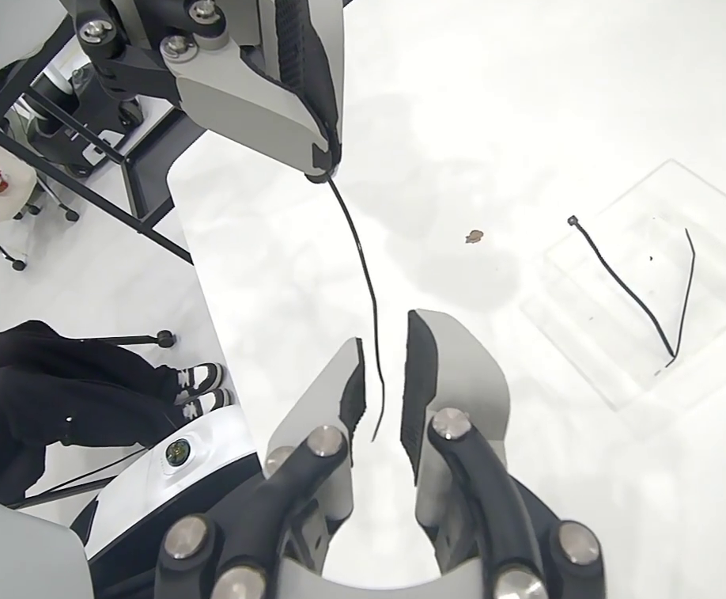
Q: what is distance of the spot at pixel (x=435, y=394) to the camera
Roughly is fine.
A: The depth is 8 centimetres.
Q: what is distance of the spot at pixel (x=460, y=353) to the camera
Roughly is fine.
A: The depth is 9 centimetres.
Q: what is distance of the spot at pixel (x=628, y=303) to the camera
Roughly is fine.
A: The depth is 23 centimetres.
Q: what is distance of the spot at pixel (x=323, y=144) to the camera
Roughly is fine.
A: The depth is 11 centimetres.
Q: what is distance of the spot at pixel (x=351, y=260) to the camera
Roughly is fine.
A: The depth is 34 centimetres.
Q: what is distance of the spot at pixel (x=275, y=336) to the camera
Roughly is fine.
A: The depth is 34 centimetres.
